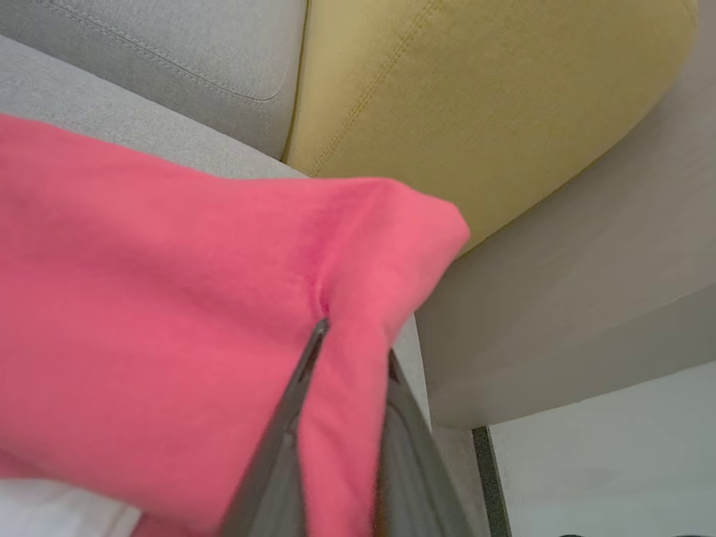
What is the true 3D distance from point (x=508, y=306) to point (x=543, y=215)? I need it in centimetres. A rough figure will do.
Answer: Around 13 centimetres.
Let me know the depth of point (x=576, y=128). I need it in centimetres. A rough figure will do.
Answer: Around 41 centimetres.
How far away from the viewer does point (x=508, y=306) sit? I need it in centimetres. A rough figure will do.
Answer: Around 51 centimetres.
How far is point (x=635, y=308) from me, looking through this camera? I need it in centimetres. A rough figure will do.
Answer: Around 39 centimetres.
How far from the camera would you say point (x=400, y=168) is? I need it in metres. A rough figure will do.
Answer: Around 0.44 metres.
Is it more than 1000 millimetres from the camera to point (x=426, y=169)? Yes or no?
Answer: No.
